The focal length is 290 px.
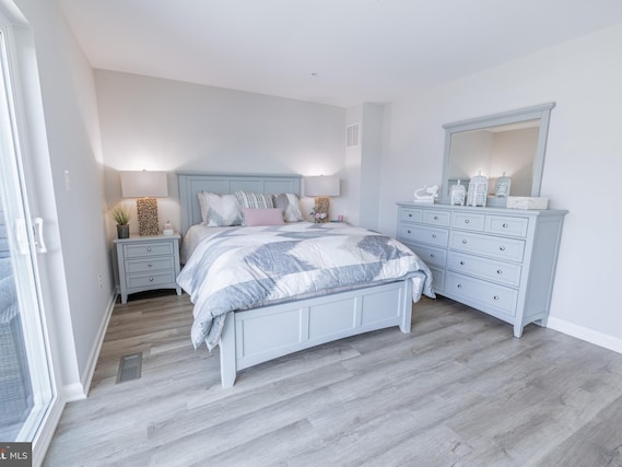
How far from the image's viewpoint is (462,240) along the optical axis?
2.95 meters

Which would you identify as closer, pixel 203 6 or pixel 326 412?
pixel 326 412

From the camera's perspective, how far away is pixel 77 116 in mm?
2173

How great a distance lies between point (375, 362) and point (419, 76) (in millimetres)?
3084

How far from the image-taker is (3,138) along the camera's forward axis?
133 centimetres

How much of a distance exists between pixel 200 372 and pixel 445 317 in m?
2.32

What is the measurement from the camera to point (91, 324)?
2.08m

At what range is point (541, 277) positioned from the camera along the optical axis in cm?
261

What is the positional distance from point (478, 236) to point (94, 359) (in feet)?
11.0

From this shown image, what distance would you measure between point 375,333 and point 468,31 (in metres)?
2.64

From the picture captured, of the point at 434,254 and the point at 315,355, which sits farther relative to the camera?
the point at 434,254

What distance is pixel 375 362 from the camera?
2.16 meters

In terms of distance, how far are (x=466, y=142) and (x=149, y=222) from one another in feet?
12.6

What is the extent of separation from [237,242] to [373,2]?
76.9 inches

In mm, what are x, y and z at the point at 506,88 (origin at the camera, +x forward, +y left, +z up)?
(2948, -1975, 1470)

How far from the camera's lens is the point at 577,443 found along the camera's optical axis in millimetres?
1502

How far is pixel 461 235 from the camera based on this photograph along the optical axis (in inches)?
116

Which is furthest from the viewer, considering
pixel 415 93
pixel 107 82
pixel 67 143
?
pixel 415 93

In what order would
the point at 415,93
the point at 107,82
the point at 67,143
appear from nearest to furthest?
1. the point at 67,143
2. the point at 107,82
3. the point at 415,93

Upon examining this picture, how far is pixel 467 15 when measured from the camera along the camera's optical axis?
2.15 meters

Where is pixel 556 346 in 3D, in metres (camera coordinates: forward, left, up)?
(2.44, -2.05, -0.94)

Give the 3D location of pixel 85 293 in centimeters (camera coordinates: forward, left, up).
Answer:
(202, 160, -43)

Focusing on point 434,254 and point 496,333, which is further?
point 434,254
